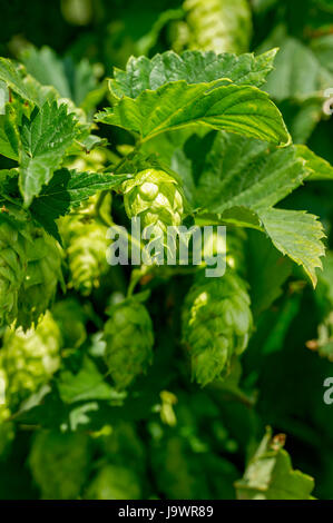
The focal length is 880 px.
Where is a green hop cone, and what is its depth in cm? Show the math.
Location: (216, 324)
Endpoints: (206, 384), (227, 269)
Size in the image = sqrt((227 - 206)^2 + (384 - 269)^2) = 117 px
True size ≈ 4.3 cm
Depth = focal length * true size / size in the image = 880 * 4.3 / 117 = 32.3 cm
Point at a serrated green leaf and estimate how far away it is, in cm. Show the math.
Location: (198, 109)
Endpoints: (98, 114), (281, 116)
Size in the image = sqrt((281 - 98)^2 + (116 - 114)^2) = 183 px
True size ≈ 6.3 cm
Depth = focal length * true size / size in the image = 880 * 6.3 / 183 = 30.3 cm
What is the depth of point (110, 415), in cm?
38.5
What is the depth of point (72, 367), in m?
0.387
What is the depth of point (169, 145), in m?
0.374
